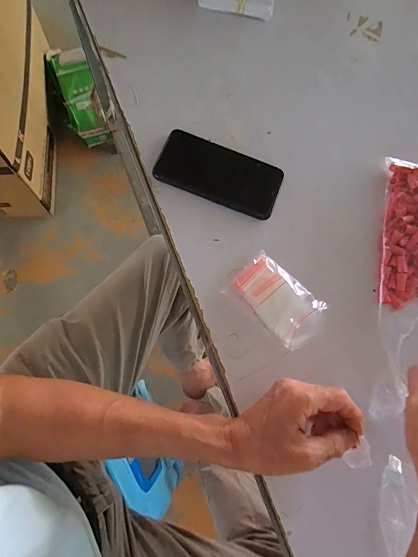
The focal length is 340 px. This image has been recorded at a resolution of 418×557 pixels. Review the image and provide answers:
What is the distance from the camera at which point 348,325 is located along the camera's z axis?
0.415 m

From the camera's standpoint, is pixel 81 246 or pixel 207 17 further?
pixel 81 246

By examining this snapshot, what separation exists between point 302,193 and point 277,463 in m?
0.313

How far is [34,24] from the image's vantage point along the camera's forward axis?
4.165 feet

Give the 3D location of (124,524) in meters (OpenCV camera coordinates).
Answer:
(-0.119, 0.348, 0.482)

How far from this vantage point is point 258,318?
1.317 ft

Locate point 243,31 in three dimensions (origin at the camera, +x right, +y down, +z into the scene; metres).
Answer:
(0.053, -0.379, 0.523)

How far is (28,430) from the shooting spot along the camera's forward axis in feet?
1.015

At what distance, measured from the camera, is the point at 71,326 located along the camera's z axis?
52.0 centimetres

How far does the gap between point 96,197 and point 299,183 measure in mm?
936

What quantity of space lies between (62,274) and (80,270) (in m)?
0.064

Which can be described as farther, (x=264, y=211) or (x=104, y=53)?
(x=104, y=53)

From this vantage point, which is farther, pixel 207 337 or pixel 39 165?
pixel 39 165

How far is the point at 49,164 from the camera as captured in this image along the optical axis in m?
1.223

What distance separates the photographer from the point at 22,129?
38.41 inches

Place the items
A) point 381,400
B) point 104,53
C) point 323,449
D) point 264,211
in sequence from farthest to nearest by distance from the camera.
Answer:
1. point 104,53
2. point 264,211
3. point 381,400
4. point 323,449

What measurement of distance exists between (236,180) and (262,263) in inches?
4.72

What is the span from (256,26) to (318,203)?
0.312m

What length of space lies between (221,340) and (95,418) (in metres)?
0.155

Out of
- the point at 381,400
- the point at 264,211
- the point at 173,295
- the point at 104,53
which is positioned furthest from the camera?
the point at 173,295

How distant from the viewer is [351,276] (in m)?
0.435

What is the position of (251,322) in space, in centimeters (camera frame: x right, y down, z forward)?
(4.9, 5.1, 40.1)

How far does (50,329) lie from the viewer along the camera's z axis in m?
0.518
